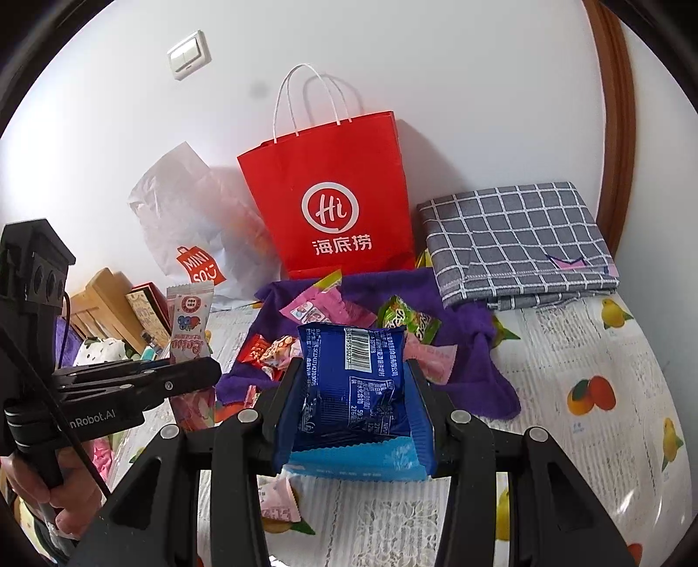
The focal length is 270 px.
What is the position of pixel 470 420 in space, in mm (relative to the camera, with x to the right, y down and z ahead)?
(37, 39, 73)

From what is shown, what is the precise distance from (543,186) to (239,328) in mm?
637

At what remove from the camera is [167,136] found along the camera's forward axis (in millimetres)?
392

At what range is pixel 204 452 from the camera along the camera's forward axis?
0.204 feet

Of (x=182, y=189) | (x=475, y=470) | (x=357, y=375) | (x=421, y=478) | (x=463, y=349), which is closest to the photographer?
(x=475, y=470)

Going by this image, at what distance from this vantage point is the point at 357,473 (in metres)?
0.212

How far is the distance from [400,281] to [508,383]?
22.8 centimetres

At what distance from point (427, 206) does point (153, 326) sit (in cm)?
92.1

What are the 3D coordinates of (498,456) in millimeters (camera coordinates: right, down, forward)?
(42, 47, 60)

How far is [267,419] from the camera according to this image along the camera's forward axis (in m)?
0.076

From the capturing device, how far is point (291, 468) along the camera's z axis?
0.232m

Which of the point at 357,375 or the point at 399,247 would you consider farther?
the point at 399,247

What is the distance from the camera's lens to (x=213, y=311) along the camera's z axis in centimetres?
51.9

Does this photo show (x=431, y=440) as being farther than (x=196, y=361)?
No

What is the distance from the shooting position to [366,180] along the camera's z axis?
342 mm

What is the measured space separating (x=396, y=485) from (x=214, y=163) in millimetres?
602

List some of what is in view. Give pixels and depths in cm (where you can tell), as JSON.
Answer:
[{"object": "blue foil packet", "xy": [353, 384], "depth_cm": 10.8}, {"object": "table cover", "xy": [588, 349]}, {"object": "light blue box", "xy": [349, 462], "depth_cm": 20.2}]

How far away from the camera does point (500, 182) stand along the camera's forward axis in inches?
16.55
